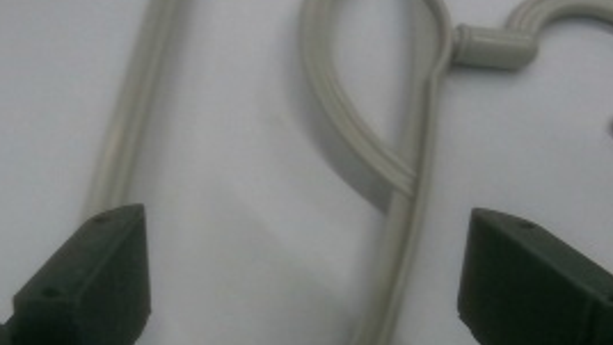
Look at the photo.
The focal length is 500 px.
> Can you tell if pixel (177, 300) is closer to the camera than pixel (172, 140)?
yes
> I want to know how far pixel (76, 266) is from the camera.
~7.0 centimetres
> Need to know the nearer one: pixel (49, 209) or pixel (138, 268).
pixel (138, 268)
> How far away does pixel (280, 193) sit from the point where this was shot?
~15.7 centimetres
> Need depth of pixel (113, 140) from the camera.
~16.3 centimetres
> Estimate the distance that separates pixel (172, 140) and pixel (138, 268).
~8.2 centimetres
